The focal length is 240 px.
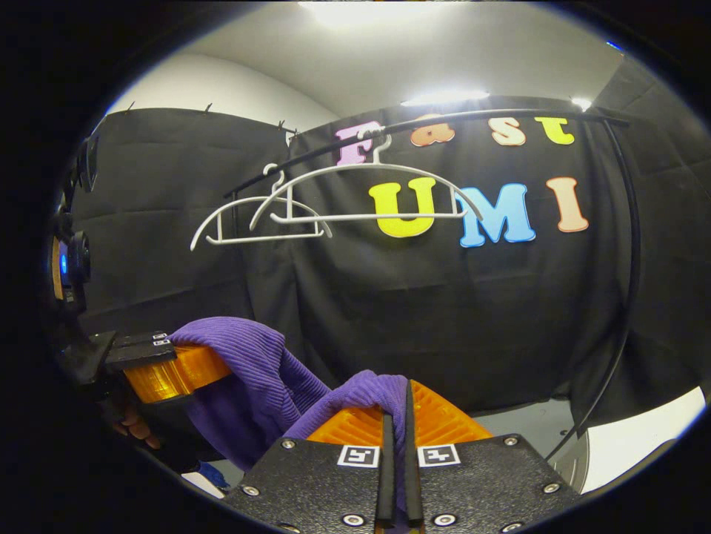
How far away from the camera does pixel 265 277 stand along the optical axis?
1110 millimetres

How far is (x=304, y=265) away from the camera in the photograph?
1246 mm

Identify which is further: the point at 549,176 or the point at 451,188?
the point at 549,176

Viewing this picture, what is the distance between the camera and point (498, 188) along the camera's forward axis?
0.852 meters

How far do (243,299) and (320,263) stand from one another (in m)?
0.442

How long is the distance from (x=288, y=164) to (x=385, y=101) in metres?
3.067

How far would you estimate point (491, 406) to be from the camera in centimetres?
87.0

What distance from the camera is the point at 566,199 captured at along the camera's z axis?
688 millimetres

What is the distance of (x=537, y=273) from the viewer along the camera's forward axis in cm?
77.7

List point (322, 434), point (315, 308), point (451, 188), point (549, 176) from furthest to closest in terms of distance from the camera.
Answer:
point (315, 308), point (549, 176), point (451, 188), point (322, 434)

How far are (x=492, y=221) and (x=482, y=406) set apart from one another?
41.52 inches

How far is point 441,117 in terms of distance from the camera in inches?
11.43

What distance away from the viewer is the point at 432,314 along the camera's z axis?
97.6cm

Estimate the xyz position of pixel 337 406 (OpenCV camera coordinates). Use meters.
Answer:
(-0.014, 0.087, 0.110)

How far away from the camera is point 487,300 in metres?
0.875

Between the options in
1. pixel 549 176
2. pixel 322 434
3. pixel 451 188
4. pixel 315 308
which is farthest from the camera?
pixel 315 308

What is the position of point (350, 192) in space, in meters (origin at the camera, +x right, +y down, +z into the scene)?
(-0.036, -0.438, 1.181)

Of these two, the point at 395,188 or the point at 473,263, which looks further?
the point at 395,188

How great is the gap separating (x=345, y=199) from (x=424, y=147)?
1.679 ft

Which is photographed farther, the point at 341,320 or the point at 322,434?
the point at 341,320

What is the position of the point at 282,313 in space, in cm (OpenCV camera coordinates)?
(-38.2, 26.3, 116.1)

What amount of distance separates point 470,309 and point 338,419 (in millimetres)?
961

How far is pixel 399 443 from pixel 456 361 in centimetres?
104.5
